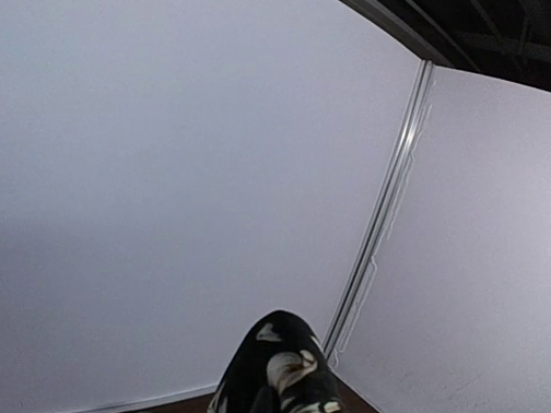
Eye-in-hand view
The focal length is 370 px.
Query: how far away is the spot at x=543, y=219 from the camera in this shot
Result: 67.7 centimeters
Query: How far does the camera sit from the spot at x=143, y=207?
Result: 60.6 centimeters
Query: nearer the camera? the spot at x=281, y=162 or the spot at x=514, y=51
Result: the spot at x=281, y=162
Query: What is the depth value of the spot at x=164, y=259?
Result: 66.5 centimeters
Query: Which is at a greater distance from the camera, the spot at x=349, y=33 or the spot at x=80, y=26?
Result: the spot at x=349, y=33
